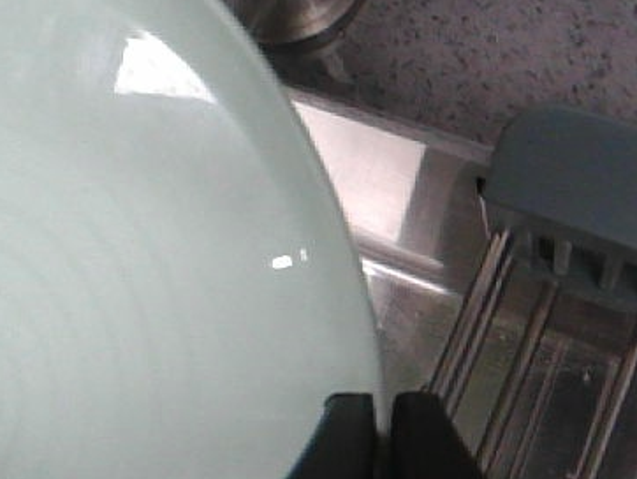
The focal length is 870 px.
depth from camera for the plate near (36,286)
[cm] 16.3 cm
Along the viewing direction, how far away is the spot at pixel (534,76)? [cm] 27.2 cm
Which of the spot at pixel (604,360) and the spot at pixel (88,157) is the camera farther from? the spot at pixel (604,360)
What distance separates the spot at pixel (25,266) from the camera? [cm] 16.3 cm
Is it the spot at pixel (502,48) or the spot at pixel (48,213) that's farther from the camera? the spot at pixel (502,48)
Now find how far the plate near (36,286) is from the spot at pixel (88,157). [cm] 2.6 cm
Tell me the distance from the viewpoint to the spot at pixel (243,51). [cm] 13.7 cm
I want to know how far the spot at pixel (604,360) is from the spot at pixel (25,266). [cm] 15.8 cm
